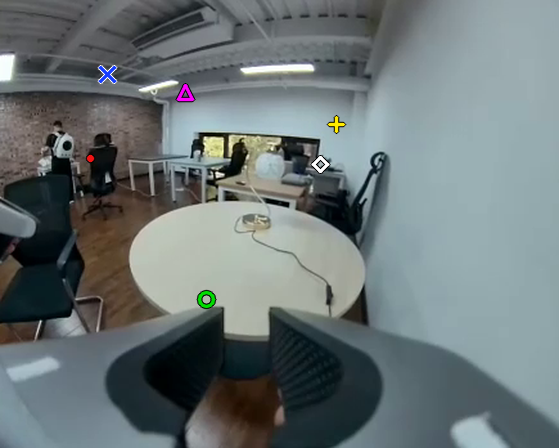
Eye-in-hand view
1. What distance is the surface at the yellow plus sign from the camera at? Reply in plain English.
3.55 m or so.
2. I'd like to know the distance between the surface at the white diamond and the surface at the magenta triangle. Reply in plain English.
About 3.51 m, straight-line.
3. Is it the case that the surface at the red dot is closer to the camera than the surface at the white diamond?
yes
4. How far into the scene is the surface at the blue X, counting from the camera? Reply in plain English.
The surface at the blue X sits about 2.17 m away.
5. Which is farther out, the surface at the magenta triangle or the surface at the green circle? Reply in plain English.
The surface at the magenta triangle sits farther back.
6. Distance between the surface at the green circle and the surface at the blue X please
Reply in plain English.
approx 4.63 m
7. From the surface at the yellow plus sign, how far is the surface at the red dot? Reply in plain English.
About 4.14 m apart.
